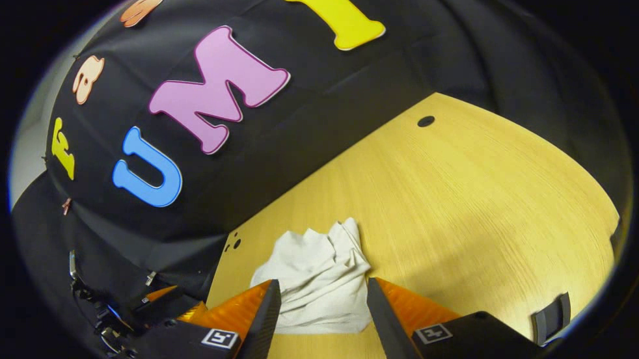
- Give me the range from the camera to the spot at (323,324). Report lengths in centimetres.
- ~28.8 cm
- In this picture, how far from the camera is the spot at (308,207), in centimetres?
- ~65.6 cm
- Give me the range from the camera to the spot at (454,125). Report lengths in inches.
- ~17.2 in
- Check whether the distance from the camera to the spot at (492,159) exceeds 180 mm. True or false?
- true
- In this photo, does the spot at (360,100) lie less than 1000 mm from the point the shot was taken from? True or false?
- true
